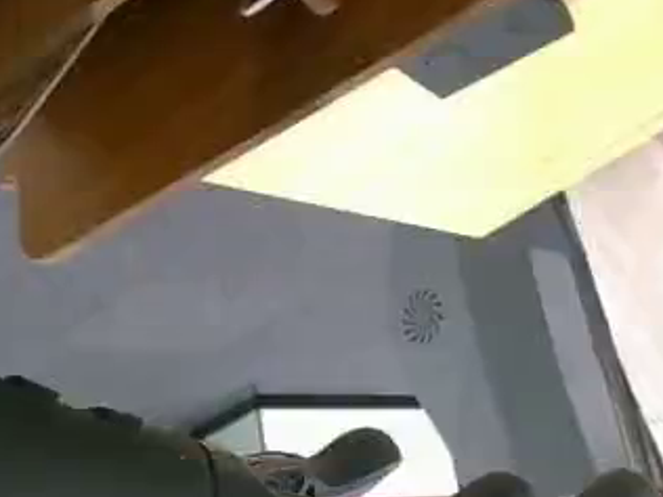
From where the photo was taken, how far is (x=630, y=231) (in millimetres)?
534

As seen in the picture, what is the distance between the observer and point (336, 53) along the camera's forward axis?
0.544 feet

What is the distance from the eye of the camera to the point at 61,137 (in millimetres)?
216

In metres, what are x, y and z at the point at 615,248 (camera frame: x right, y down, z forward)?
(0.177, 0.000, 0.546)

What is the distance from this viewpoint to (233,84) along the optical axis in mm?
183

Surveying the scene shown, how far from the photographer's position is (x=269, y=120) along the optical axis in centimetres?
17.4

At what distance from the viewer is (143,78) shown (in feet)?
0.66

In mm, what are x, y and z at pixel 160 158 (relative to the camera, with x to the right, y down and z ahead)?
(-33, -18, 192)

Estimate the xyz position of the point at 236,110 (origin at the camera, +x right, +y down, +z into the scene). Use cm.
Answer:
(-1.7, -2.6, 18.1)

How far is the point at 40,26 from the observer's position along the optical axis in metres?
0.17

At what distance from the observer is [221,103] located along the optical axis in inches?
7.24

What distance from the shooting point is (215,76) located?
18.7 centimetres
